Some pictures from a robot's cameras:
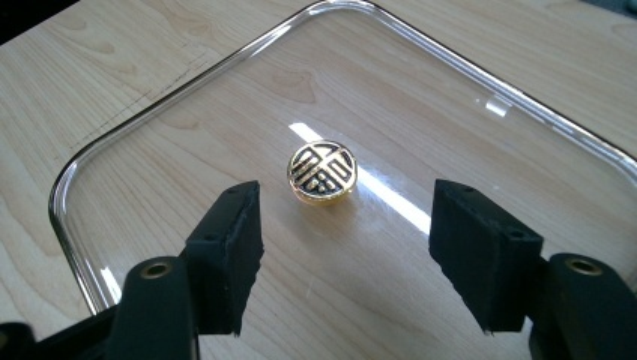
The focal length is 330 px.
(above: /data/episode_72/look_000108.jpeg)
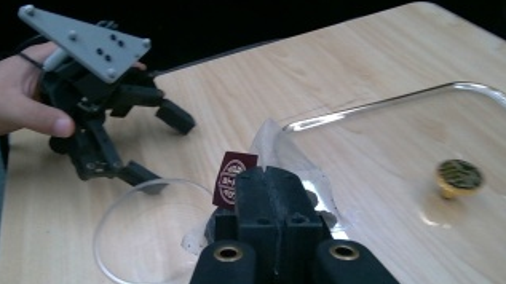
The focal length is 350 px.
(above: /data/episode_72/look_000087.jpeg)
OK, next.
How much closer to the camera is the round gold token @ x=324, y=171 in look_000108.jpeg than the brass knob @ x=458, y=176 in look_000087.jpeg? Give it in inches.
4.5in
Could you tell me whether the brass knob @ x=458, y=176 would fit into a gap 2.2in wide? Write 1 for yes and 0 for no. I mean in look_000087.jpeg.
1
